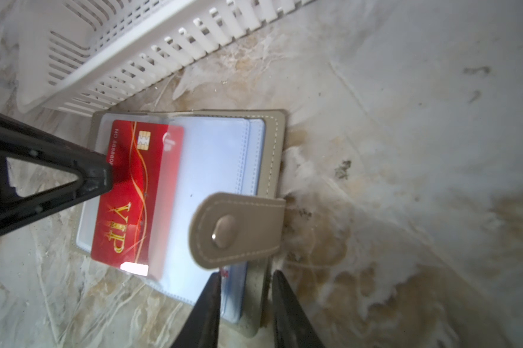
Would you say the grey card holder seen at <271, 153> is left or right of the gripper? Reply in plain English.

The grey card holder seen at <271, 153>? right.

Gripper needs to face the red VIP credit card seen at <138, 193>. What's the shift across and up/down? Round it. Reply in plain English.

It needs 7 centimetres left and 2 centimetres up.

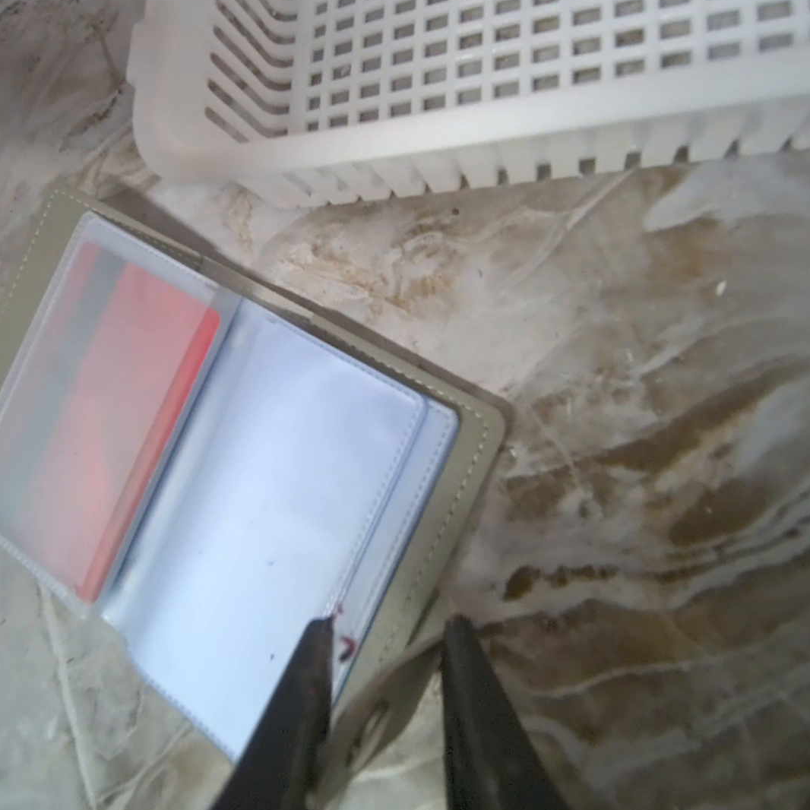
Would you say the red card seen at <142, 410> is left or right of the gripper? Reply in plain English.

The red card seen at <142, 410>? left.

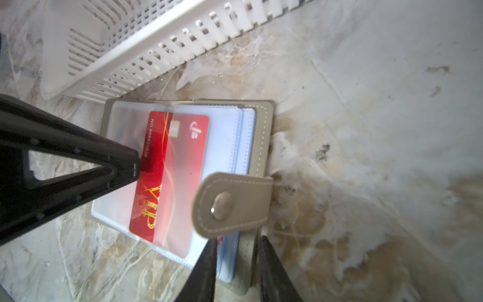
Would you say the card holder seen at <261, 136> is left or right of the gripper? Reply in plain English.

The card holder seen at <261, 136>? right.

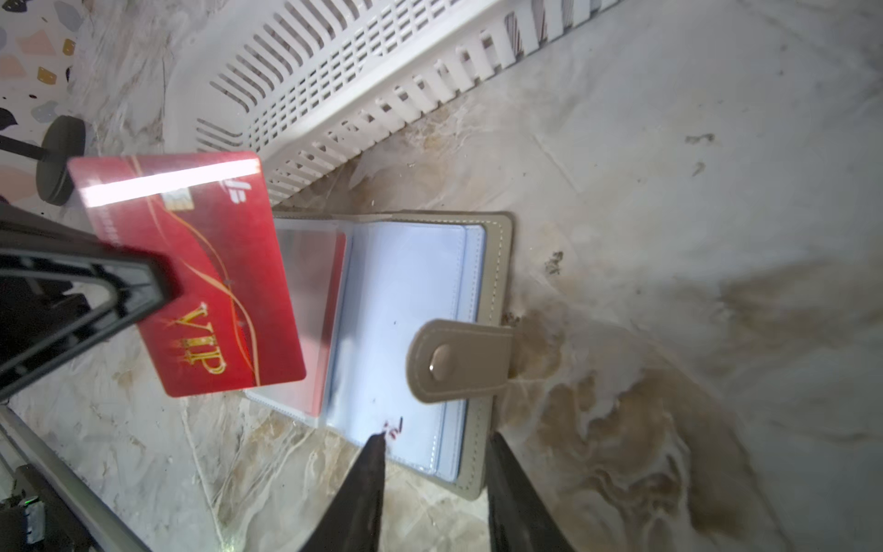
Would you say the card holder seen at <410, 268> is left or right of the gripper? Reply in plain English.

The card holder seen at <410, 268>? left.

